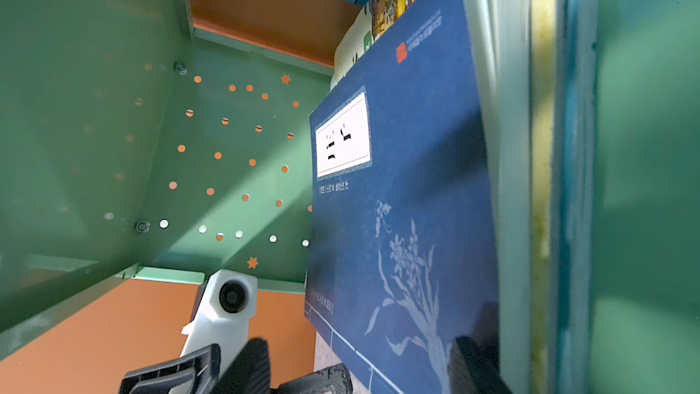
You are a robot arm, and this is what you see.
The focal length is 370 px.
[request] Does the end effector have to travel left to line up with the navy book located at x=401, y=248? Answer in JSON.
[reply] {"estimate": false}
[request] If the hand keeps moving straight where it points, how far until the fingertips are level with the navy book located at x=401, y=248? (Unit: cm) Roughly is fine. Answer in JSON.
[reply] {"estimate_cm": 4}
